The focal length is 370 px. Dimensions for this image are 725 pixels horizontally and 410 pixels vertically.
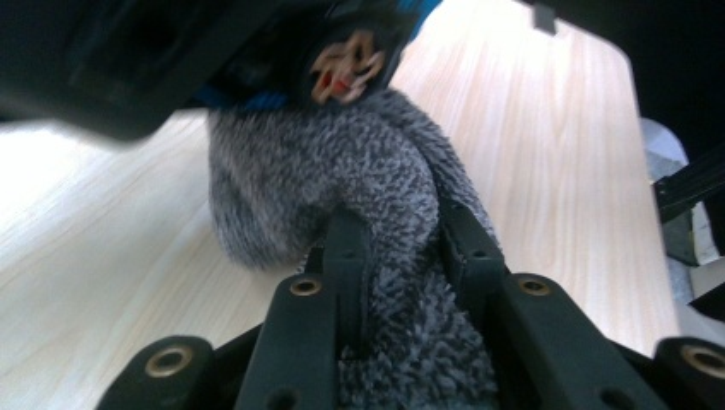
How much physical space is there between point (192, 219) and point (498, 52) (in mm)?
257

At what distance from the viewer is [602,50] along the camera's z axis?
1.125 feet

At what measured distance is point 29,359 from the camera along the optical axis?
0.375 ft

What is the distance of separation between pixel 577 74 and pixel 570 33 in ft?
0.226

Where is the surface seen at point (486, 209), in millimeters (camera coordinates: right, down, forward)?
(65, 2, 196)

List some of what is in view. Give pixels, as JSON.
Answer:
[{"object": "grey cloth", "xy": [359, 190]}]

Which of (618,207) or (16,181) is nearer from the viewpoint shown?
(16,181)

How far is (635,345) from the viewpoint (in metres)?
0.174

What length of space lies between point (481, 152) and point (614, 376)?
185 millimetres

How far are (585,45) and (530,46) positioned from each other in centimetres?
7.3

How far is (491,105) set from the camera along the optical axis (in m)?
0.249

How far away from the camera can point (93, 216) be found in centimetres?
14.3

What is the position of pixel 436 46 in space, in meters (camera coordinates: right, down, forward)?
(0.054, -0.116, 0.272)

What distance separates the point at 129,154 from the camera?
16.1 centimetres

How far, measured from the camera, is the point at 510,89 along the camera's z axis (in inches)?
10.44

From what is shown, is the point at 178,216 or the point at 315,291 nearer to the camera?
the point at 315,291

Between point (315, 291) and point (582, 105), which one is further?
point (582, 105)

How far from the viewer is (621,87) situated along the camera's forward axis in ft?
1.022
